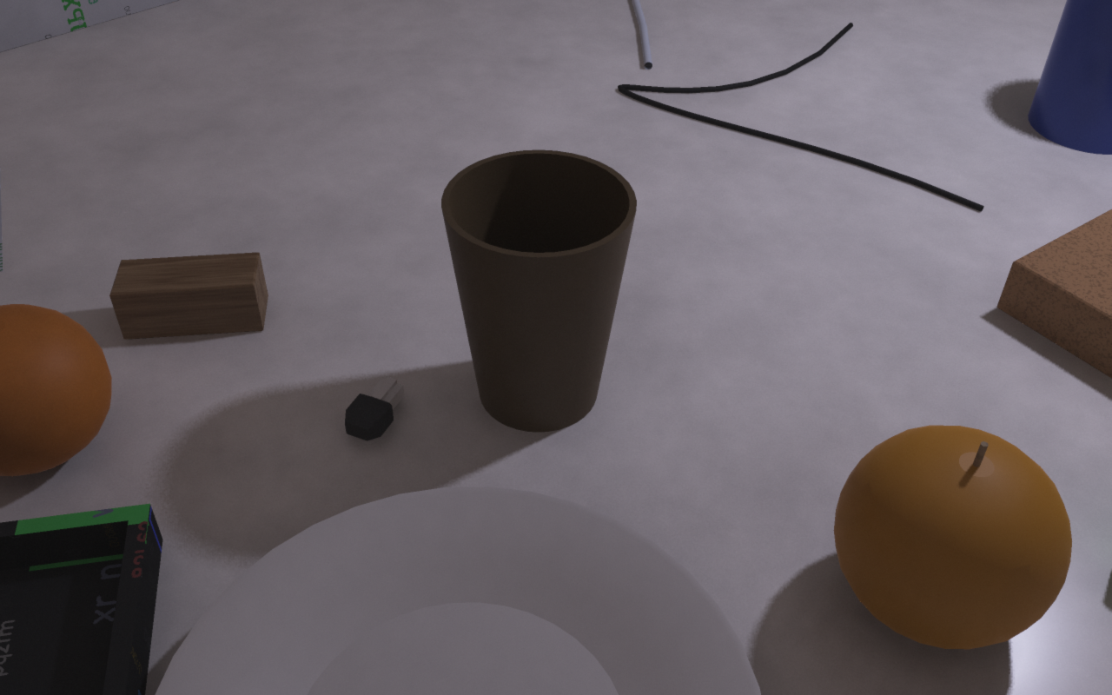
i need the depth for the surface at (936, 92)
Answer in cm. 74.5 centimeters
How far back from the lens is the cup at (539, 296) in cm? 42.3 centimeters
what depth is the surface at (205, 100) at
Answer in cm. 72.1 centimeters
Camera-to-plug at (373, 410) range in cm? 48.0 centimeters
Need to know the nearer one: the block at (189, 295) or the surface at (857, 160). The block at (189, 295)
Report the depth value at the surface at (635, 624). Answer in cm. 39.6 centimeters
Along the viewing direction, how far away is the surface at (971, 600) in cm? 35.9 centimeters
